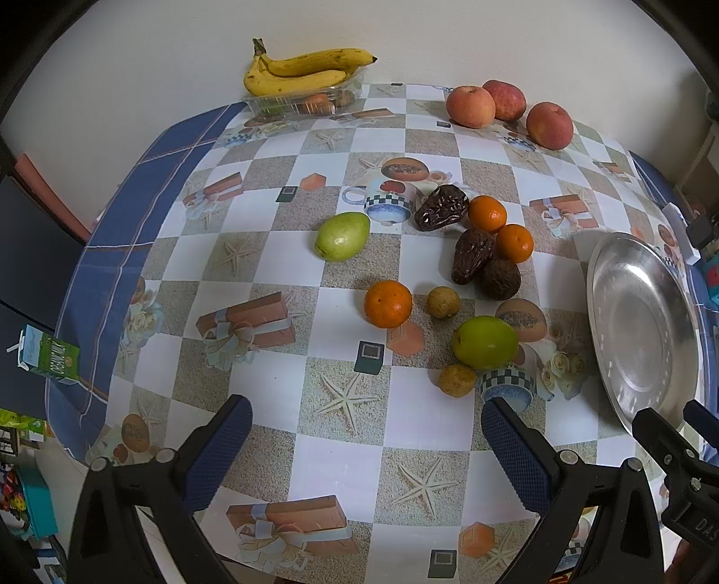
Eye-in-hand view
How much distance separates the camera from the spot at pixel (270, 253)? 25 centimetres.
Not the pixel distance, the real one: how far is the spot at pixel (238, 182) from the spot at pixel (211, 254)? 11 centimetres.
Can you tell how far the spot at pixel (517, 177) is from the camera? 26 centimetres.
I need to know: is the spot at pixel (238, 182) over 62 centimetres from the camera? No.
